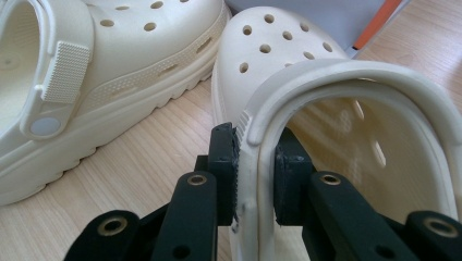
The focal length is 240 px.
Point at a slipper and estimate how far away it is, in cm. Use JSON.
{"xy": [403, 126], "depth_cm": 9.4}
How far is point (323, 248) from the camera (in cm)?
6.3
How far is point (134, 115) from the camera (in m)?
0.198
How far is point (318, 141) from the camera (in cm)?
16.5
